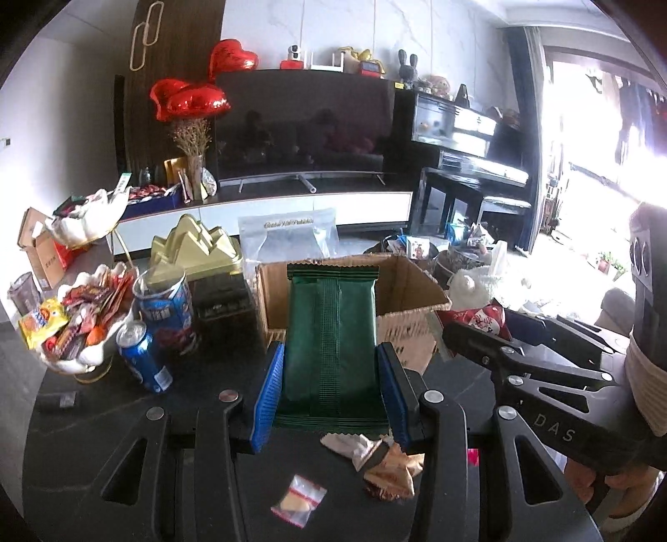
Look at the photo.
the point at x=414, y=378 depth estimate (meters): 0.1
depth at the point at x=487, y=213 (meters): 2.1
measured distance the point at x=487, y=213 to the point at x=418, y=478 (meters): 2.5
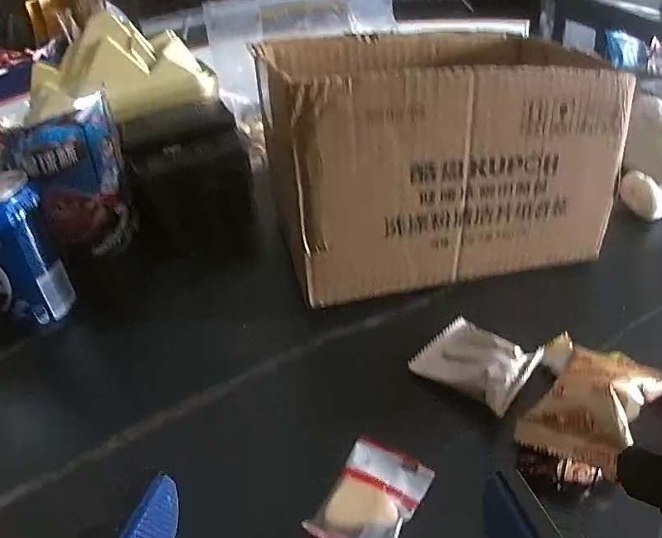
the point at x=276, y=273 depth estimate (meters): 0.4
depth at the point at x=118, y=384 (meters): 0.3
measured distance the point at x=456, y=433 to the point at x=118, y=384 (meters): 0.2
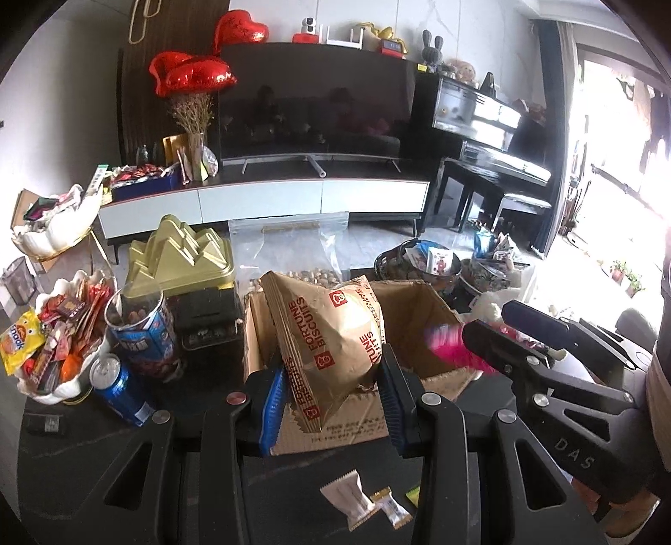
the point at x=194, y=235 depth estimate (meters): 0.4
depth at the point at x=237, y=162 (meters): 1.4
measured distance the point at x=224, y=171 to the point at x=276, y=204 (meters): 0.4
